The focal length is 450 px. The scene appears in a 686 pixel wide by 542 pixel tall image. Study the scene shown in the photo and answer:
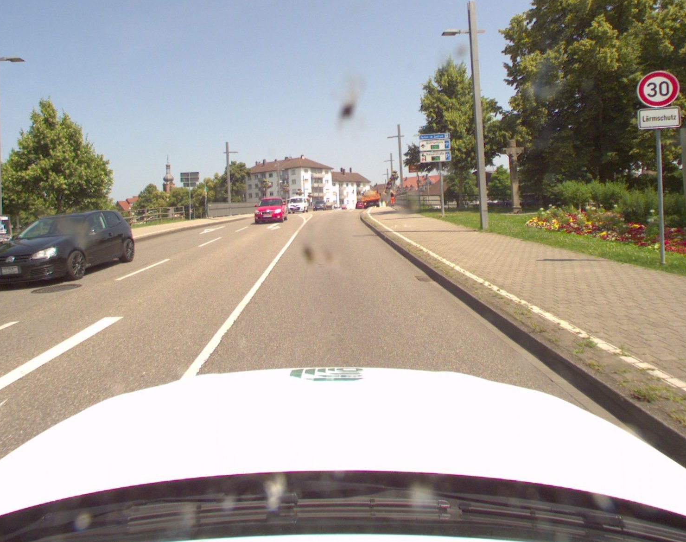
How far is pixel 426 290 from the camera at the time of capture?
7637 millimetres

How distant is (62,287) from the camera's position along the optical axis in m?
8.83

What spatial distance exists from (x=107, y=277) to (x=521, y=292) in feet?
26.8

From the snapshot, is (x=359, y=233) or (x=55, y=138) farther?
(x=55, y=138)

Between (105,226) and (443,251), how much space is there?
8.53m

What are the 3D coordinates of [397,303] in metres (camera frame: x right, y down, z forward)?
(0.78, 0.43, 6.75)

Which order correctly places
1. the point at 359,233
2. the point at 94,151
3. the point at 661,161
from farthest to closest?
the point at 661,161 > the point at 94,151 > the point at 359,233

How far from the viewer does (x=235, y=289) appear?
770 centimetres

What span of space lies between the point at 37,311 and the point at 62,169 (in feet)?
56.1

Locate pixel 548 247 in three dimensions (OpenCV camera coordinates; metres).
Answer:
(4.57, -0.56, 10.38)

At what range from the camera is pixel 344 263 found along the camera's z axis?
1064 centimetres

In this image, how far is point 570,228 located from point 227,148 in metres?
34.4

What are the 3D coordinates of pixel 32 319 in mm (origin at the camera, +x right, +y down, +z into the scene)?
(-4374, 658, 6279)

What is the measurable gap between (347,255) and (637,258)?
20.3ft

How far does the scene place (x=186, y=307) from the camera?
666 cm

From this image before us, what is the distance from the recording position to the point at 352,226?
21895 mm

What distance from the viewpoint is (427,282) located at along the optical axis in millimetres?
8349

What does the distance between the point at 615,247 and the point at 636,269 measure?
260 cm

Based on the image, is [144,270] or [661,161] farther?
[661,161]

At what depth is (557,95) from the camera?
2458 centimetres

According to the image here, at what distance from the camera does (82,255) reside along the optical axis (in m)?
9.84

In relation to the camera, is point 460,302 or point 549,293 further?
point 460,302

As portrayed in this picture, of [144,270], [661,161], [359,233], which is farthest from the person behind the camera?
[661,161]
